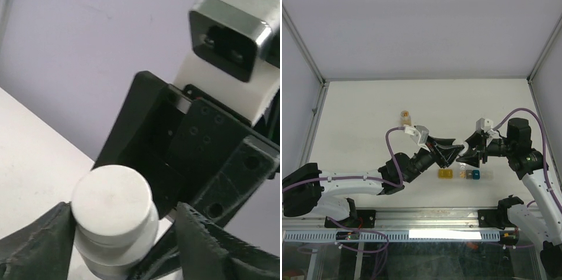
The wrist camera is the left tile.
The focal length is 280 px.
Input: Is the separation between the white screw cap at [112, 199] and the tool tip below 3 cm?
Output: yes
